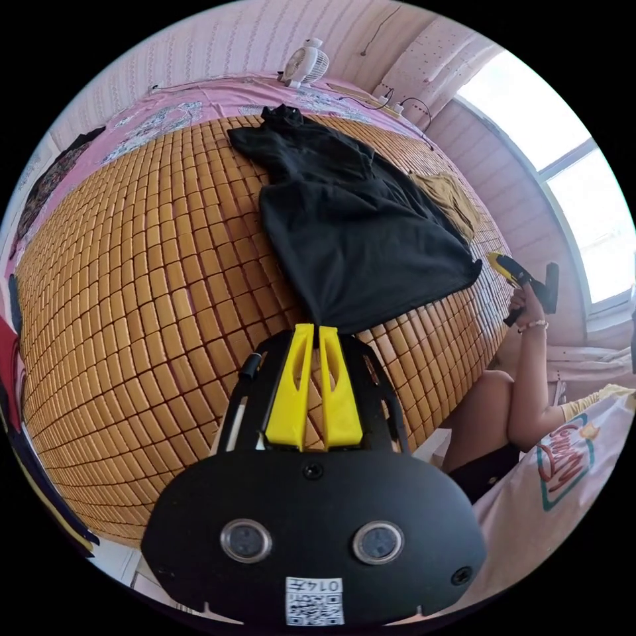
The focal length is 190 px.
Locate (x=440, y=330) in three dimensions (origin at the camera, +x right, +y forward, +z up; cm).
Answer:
(22.7, 30.6, -1.2)

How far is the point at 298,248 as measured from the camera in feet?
0.81

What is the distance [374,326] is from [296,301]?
11.6 cm

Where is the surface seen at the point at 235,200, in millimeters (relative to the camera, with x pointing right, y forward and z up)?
(-134, 241, 198)

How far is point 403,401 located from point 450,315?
8.04 inches

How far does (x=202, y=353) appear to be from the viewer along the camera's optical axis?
0.19m

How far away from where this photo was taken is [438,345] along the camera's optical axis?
29.8 cm

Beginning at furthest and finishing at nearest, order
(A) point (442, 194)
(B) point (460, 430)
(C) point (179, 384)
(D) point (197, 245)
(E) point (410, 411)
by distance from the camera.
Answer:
(A) point (442, 194) → (B) point (460, 430) → (E) point (410, 411) → (D) point (197, 245) → (C) point (179, 384)

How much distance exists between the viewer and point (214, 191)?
23.2cm

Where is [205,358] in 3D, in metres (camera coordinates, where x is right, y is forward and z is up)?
(-0.133, 0.191, -0.039)

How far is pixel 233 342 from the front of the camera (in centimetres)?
20.5

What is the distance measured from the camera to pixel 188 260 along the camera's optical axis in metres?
0.21

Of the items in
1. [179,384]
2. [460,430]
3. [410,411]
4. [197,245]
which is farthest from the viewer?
[460,430]

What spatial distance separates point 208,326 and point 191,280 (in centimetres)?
6.8

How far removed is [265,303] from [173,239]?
0.567ft

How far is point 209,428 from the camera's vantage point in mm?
176

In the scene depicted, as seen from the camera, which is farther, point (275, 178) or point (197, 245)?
point (275, 178)

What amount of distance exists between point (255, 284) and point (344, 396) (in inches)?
7.67

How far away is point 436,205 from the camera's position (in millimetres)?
385

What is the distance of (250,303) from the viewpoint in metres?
0.22

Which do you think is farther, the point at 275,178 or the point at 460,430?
the point at 460,430

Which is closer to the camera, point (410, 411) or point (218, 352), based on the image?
point (218, 352)

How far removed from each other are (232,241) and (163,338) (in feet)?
0.52
